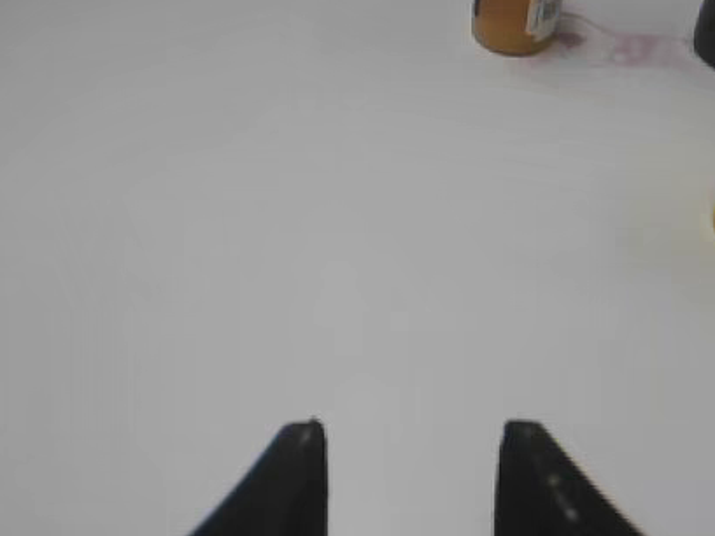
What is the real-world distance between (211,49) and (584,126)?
21.9cm

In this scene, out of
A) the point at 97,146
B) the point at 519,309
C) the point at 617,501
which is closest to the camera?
the point at 617,501

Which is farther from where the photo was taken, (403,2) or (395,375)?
(403,2)

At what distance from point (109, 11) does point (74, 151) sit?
0.12 metres

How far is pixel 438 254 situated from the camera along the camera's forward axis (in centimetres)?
40.4

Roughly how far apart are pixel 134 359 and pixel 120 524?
72 millimetres

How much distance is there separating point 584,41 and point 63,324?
0.33 m

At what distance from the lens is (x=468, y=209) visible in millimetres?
422

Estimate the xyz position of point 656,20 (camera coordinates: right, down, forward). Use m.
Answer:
(0.183, -0.152, 0.520)

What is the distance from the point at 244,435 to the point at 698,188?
0.842 ft

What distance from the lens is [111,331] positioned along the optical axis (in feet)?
1.24

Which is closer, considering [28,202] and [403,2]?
[28,202]

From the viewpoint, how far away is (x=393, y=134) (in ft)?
1.50

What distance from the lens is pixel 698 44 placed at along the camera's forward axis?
0.50m

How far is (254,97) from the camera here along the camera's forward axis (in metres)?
0.48

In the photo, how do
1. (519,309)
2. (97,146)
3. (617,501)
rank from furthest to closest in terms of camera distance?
(97,146) → (519,309) → (617,501)

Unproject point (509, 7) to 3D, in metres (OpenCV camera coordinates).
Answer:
(0.085, -0.145, 0.477)

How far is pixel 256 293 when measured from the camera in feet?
1.28

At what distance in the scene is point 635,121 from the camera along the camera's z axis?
0.46 metres

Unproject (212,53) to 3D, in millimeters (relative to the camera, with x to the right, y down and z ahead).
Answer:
(-84, -125, 503)

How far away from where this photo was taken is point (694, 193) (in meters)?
0.43

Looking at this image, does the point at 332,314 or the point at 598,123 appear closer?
the point at 332,314

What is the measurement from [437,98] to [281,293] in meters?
0.16
